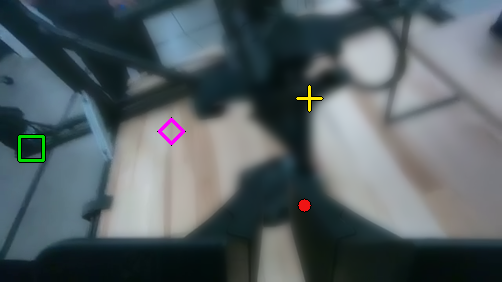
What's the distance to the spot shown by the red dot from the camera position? About 8.3 centimetres
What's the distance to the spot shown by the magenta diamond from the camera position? About 53.6 centimetres
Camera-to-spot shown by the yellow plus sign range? About 26.1 centimetres
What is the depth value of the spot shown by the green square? About 61.0 centimetres
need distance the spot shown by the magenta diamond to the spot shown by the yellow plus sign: About 35.8 centimetres
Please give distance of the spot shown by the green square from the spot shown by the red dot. About 76.0 centimetres
